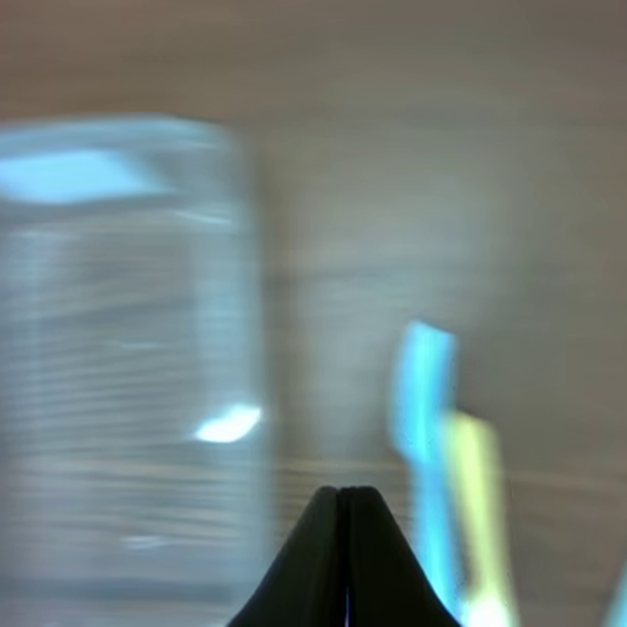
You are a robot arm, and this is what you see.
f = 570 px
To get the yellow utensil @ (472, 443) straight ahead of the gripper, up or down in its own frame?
down
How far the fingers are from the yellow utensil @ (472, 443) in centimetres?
24.9 centimetres
